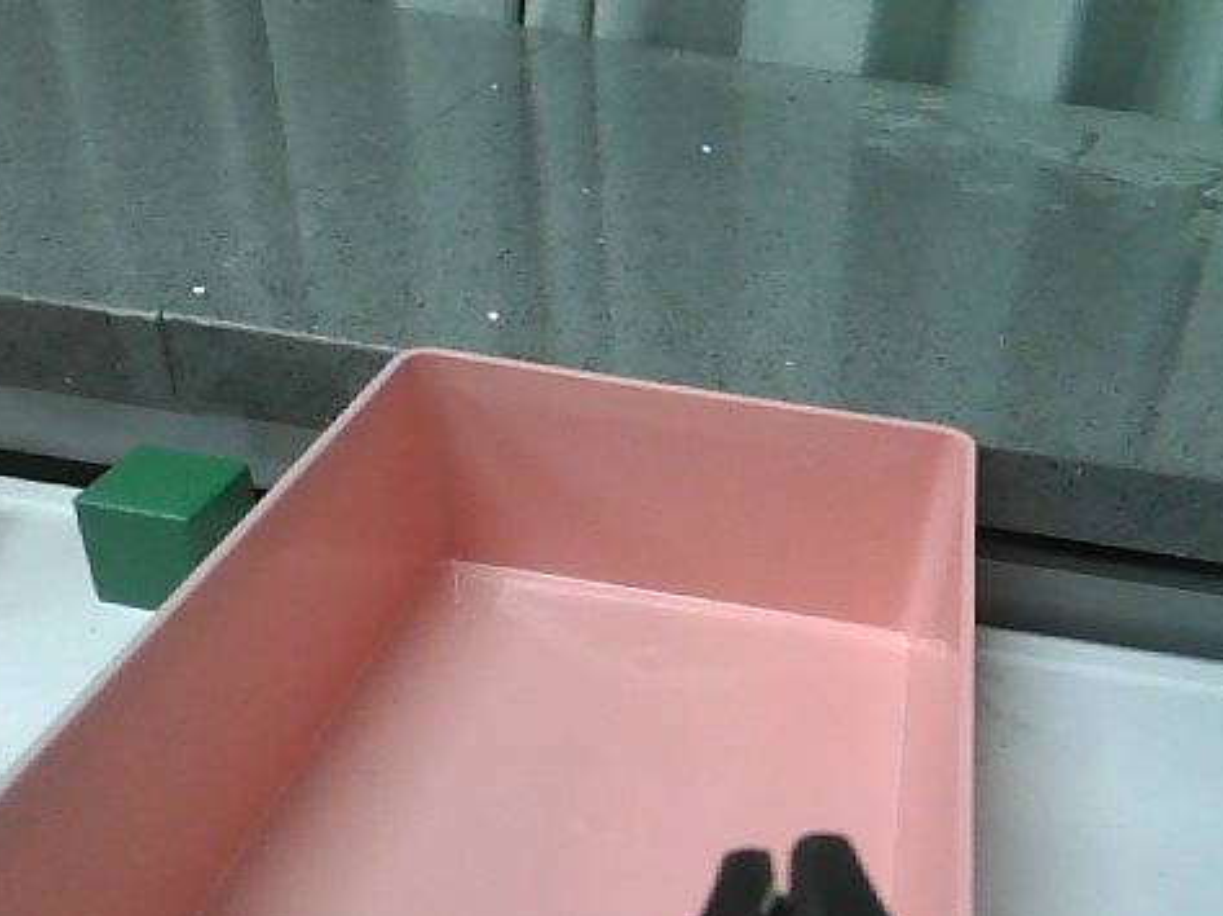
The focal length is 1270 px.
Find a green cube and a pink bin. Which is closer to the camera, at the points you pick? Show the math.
Green cube: at (151, 518), depth: about 51.0 cm
Pink bin: at (352, 868), depth: about 42.7 cm
Compare the depths: 42.7 < 51.0
Answer: pink bin
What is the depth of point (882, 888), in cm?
44.8
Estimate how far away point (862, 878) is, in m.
0.102
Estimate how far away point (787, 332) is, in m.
0.611
